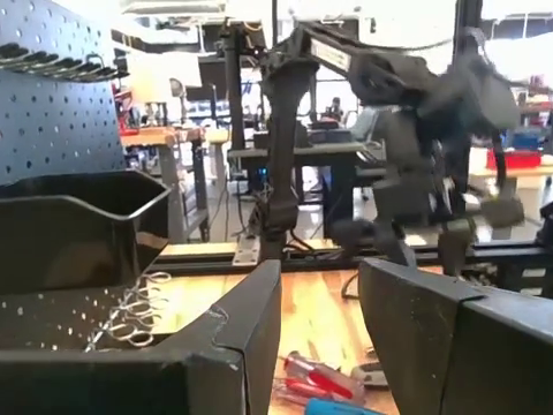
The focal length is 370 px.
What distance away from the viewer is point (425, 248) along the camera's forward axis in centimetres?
79.0

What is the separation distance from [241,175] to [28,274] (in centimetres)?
105.3

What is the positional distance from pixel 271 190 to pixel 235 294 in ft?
2.087

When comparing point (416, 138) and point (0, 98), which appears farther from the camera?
point (416, 138)

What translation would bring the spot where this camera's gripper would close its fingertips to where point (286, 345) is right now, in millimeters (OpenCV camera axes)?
(0, 178, 426)

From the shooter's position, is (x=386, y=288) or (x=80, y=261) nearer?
(x=386, y=288)

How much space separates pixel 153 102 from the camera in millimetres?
2307

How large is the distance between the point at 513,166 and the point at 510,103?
7.115 feet

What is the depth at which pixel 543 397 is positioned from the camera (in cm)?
4.1

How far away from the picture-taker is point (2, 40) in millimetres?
297

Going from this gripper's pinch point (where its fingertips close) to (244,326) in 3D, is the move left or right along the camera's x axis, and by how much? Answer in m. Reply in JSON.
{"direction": "left", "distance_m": 0.021}

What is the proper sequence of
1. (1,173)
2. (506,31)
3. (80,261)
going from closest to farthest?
(80,261)
(1,173)
(506,31)

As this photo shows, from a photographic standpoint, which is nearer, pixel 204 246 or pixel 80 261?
pixel 80 261

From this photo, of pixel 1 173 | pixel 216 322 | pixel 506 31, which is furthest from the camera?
pixel 506 31

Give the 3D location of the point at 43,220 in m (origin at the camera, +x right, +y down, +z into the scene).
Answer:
(-0.119, 0.007, 0.196)

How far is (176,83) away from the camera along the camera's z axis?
7.724ft

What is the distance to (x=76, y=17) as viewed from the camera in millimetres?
424

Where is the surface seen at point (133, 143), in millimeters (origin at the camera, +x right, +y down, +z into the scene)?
(-779, -349, 2073)

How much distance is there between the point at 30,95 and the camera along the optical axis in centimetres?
32.2

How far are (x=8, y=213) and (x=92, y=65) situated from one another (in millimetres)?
274

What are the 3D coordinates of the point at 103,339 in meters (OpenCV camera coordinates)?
(-0.181, 0.138, 0.395)

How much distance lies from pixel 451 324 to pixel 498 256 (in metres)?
0.812

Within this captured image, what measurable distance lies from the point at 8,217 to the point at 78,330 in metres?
0.208

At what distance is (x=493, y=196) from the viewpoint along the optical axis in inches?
13.13

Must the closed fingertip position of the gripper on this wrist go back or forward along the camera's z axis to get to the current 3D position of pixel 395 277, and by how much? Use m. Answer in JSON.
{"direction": "back", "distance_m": 0.023}

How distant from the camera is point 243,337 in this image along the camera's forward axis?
0.201 ft

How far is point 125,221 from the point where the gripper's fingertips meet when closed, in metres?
0.134
